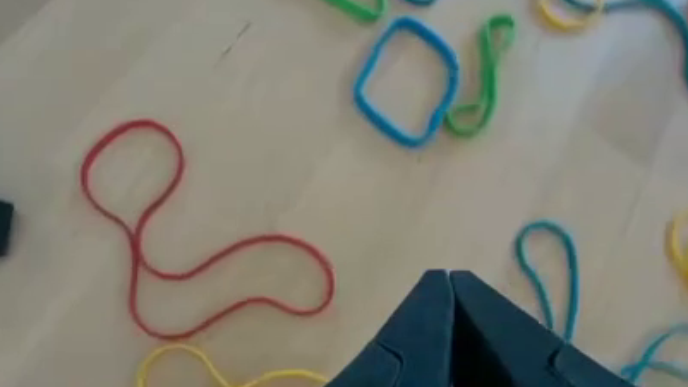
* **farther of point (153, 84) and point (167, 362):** point (153, 84)
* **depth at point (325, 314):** 230 mm
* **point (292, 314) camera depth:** 228 mm
